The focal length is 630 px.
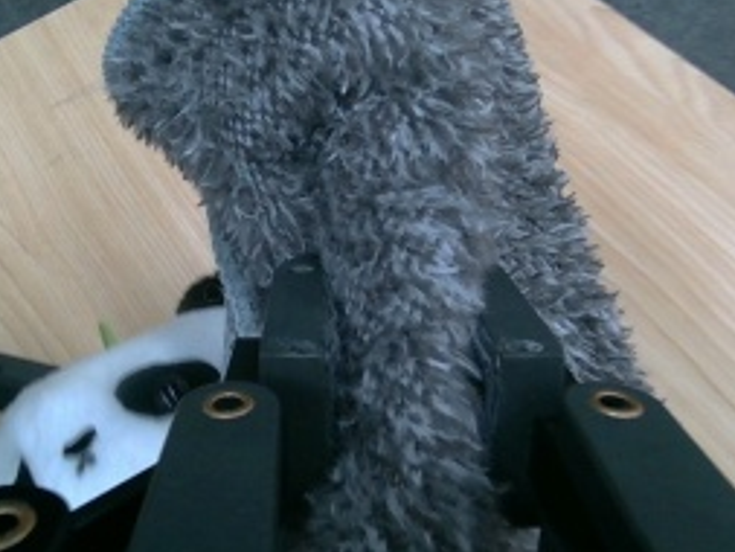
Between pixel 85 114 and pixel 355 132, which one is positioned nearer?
pixel 355 132

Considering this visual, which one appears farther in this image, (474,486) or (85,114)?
(85,114)

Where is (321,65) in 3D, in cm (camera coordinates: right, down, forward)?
(-0.7, -3.2, 9.6)

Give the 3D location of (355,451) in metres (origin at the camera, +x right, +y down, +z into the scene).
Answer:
(-0.002, 0.022, 0.081)

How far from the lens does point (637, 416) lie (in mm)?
71

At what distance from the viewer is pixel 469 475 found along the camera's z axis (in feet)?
0.259

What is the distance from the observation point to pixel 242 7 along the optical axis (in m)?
0.096

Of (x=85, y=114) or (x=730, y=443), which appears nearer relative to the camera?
(x=730, y=443)

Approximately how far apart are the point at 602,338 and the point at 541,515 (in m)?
0.037

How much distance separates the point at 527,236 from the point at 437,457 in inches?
1.92

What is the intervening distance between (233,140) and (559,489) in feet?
0.220

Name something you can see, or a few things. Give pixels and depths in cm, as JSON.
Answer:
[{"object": "shaggy grey microfibre cloth", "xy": [373, 155], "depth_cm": 9.3}]

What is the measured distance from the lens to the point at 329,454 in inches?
3.19

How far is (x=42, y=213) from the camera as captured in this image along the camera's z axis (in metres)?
0.308

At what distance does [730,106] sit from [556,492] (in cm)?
33.1

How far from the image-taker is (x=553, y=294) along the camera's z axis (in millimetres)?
107

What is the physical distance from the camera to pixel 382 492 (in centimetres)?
7.8

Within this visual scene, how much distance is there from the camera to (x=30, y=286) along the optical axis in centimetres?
29.1
